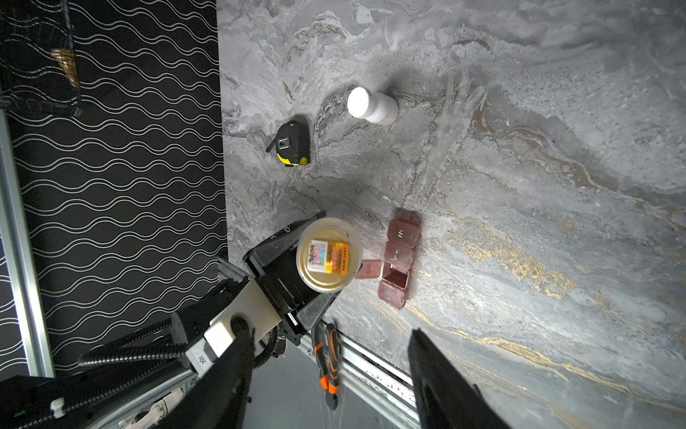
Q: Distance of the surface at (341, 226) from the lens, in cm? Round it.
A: approximately 16 cm
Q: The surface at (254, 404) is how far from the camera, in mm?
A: approximately 697 mm
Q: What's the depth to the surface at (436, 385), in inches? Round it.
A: approximately 3 in
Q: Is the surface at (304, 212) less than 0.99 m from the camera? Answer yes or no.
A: yes
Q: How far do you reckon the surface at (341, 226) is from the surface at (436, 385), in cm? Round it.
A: approximately 10 cm
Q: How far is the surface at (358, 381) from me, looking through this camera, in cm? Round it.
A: approximately 42 cm
